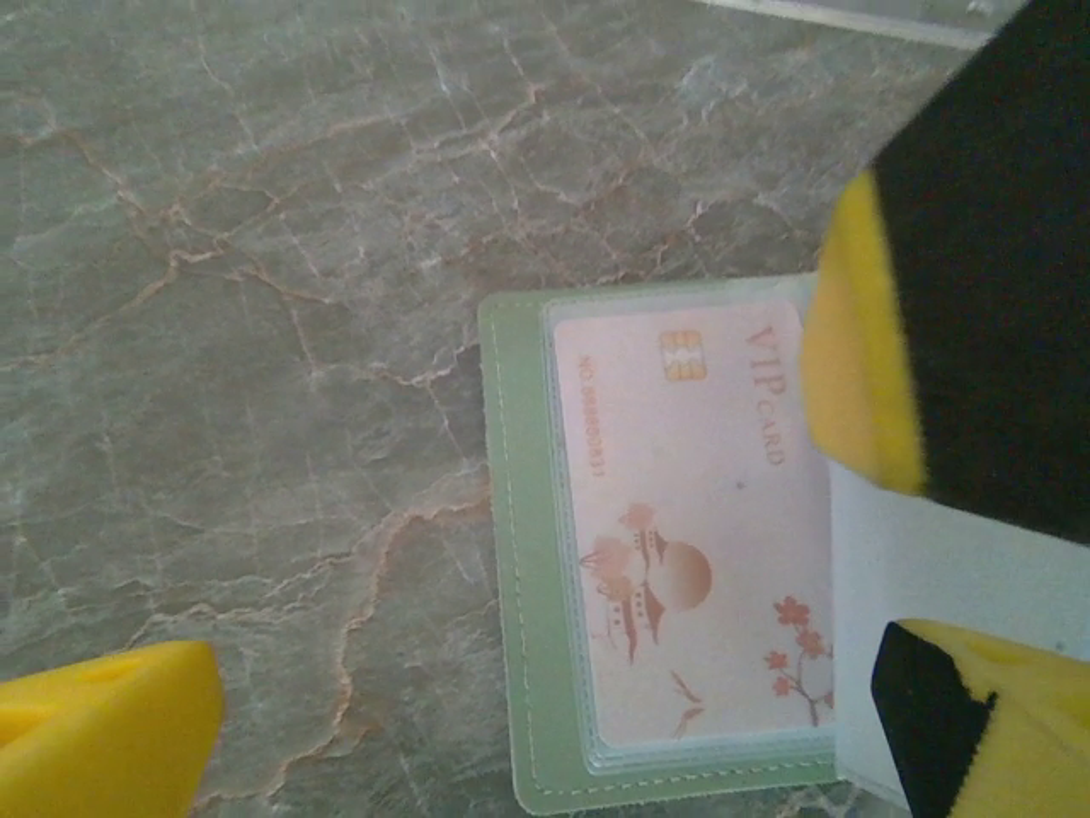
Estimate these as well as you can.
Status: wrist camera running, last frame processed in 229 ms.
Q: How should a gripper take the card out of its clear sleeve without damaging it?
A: Hold the holder steady and slide the card out gently by its edge, without bending it.
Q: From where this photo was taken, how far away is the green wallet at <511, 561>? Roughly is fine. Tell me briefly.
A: The depth is 136 millimetres.
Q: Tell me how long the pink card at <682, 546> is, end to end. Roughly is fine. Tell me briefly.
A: My estimate is 86 millimetres.
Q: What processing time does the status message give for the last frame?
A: 229 ms
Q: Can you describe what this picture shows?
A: An open green card holder with a pale pink VIP card in a clear sleeve lies on a grey, veined stone-look surface, with yellow and black gripper parts around it.
